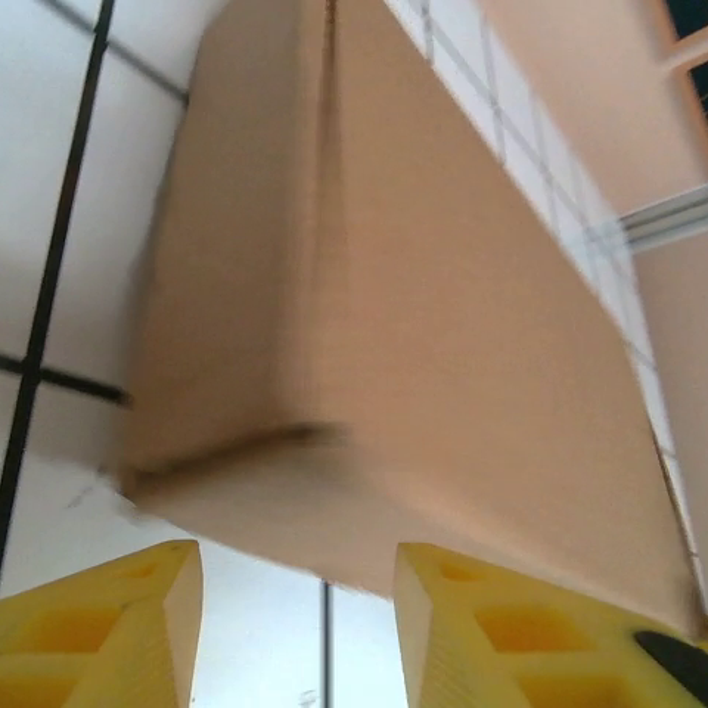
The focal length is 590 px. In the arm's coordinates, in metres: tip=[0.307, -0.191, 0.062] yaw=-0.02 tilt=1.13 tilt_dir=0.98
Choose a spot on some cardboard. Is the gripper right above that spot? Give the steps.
Cardboard: at (378, 365)
Where the gripper would land: (112, 578)
Gap right in the picture ≈ 0.013 m
Gap up in the picture ≈ 0.037 m
Picture right, in the arm's axes = (cos(yaw), sin(yaw)) = (cos(-0.02), sin(-0.02)) = (1.000, -0.020)
Picture up, in the arm's axes = (-sin(yaw), cos(yaw)) = (0.020, 1.000)
Move = gap right * picture right + gap up * picture up = 0.013 * (1.000, -0.020) + 0.037 * (0.020, 1.000) = (0.014, 0.037) m
New position = tip + move = (0.307, -0.191) + (0.014, 0.037) = (0.321, -0.154) m
Length of the move = sqrt(0.014^2 + 0.037^2) = 0.040 m
Lined up (within 0.02 m)? 0.040 >= 0.02, so no
